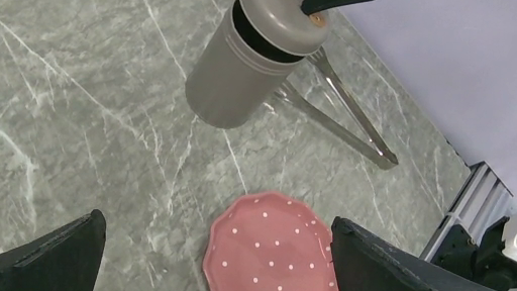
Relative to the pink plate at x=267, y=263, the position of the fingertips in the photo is higher.
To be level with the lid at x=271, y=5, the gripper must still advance 30.1 cm.
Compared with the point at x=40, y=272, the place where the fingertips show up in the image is higher.
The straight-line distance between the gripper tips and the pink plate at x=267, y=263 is 37.0 cm.
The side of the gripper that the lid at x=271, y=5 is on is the right.
